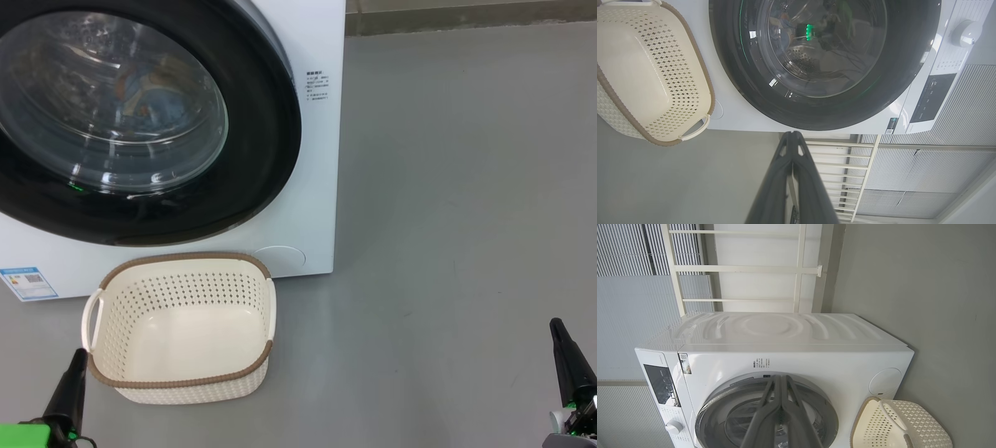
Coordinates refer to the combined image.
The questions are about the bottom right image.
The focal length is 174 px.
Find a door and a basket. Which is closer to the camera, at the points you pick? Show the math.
Door: pixel (719, 412), depth ≈ 51.3 cm
Basket: pixel (925, 437), depth ≈ 37.6 cm
Comparison: 37.6 < 51.3
Answer: basket
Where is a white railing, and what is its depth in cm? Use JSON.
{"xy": [747, 269], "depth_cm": 100.8}
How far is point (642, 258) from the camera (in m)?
1.104
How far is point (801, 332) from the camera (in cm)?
56.7
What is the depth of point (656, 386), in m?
0.523
